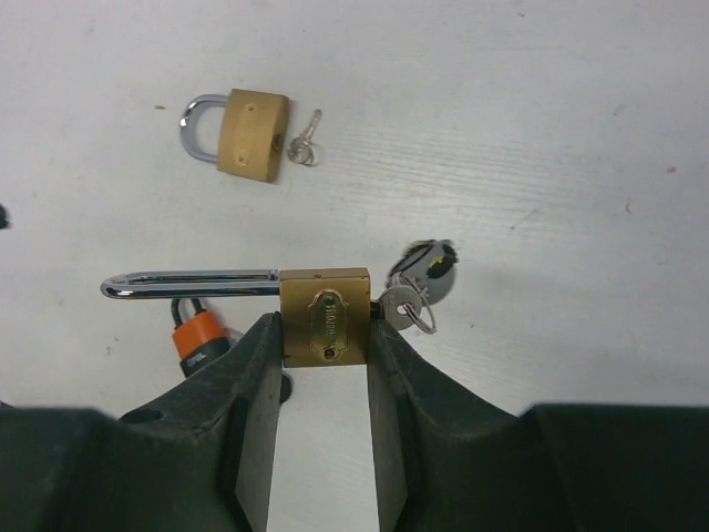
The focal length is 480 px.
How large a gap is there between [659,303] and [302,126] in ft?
0.878

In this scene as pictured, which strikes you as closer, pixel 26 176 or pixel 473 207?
pixel 473 207

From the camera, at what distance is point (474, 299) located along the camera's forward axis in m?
0.326

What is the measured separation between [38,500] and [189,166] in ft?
1.374

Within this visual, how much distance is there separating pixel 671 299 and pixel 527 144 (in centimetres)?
12.4

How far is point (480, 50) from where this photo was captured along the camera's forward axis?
319mm

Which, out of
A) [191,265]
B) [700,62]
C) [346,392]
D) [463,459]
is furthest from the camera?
[191,265]

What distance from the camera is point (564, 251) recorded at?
0.304 m

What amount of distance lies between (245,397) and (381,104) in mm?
301

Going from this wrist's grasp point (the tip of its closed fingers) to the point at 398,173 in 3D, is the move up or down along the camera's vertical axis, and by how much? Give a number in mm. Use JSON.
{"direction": "up", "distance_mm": 84}

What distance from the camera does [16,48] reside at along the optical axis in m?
0.503

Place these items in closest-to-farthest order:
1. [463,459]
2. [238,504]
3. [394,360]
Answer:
[463,459] < [238,504] < [394,360]

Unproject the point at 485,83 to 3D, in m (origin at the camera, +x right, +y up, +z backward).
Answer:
(0.086, 0.120, -0.318)

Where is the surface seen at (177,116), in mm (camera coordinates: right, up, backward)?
(-157, 132, -419)

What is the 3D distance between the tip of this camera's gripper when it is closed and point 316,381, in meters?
0.238

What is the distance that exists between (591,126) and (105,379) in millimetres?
470

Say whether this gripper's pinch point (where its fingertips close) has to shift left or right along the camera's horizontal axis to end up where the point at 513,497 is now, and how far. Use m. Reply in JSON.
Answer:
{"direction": "right", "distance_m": 0.021}

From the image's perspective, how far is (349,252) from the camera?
360mm

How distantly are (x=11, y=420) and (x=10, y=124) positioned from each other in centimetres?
62.1

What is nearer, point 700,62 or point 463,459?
point 463,459

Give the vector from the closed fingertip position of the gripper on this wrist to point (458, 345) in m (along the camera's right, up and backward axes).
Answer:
(0.080, -0.036, -0.182)

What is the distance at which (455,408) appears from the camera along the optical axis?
0.078 m

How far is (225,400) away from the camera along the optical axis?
0.261ft

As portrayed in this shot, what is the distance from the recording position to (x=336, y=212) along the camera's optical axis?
1.190 feet

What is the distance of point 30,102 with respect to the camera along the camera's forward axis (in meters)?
0.497

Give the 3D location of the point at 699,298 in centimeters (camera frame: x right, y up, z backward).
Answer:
(19.5, -1.8, -27.8)

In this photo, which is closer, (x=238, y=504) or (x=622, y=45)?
(x=238, y=504)
